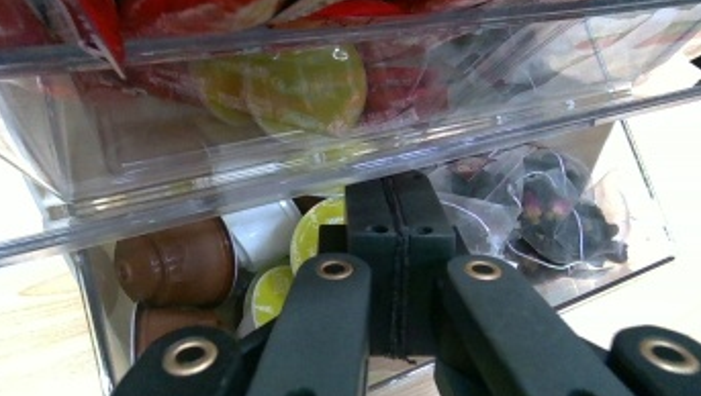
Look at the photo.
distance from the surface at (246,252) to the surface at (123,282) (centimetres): 4.8
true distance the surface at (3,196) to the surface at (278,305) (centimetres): 22.2
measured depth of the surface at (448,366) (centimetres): 7.9
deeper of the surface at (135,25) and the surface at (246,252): surface at (246,252)
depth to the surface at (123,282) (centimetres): 17.0
